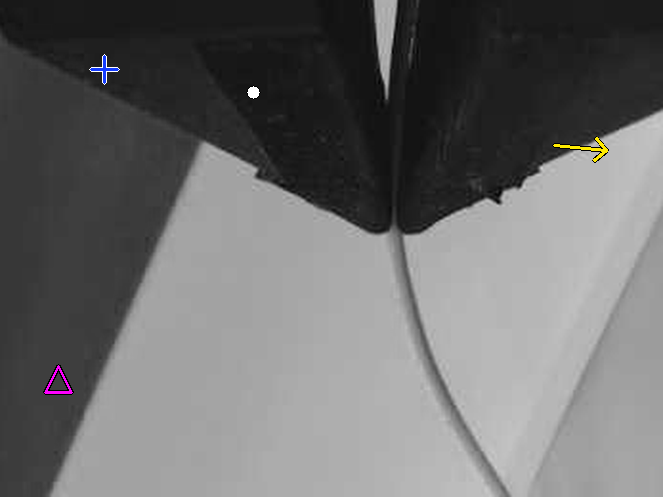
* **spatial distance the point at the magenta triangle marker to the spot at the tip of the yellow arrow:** 11.6 cm
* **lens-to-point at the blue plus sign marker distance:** 8.6 cm
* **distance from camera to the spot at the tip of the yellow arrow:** 20.8 cm
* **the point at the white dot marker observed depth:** 9.3 cm
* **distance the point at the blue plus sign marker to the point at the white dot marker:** 1.2 cm
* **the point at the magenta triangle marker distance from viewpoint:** 24.4 cm
